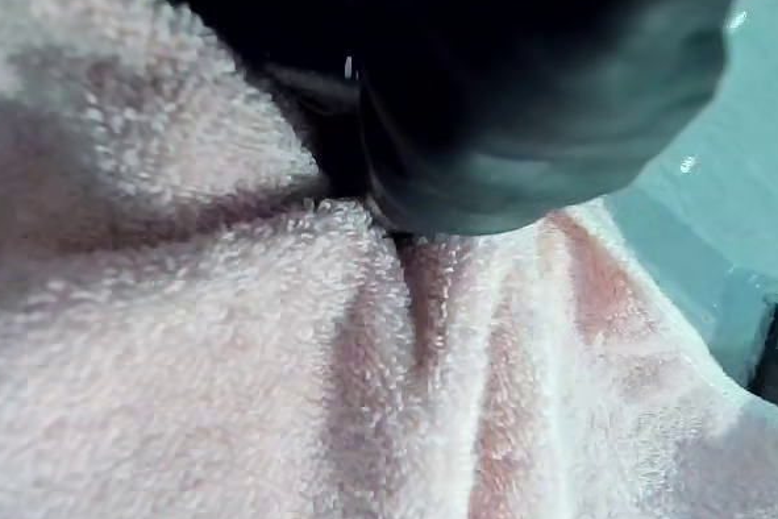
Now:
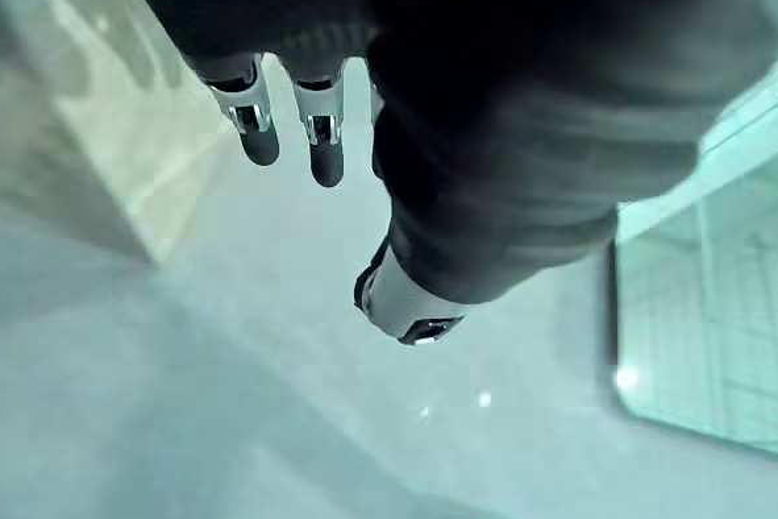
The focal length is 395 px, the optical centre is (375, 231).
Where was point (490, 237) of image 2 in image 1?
on the gripper
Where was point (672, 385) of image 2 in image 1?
out of view
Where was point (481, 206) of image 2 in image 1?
on the gripper
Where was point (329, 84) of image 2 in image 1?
moved
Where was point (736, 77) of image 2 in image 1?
on the gripper
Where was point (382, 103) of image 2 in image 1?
on the gripper
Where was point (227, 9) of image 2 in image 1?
on the gripper
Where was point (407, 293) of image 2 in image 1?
moved
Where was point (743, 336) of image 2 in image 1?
out of view
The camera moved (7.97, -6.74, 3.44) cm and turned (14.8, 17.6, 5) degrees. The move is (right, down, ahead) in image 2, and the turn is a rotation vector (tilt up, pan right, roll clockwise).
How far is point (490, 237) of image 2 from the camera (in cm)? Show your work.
In image 1: it moves with the camera, so can't triangulate
Depth ≈ 6.5 cm
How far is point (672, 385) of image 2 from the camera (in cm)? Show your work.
In image 1: out of view, so can't triangulate
Depth ≈ 26.6 cm
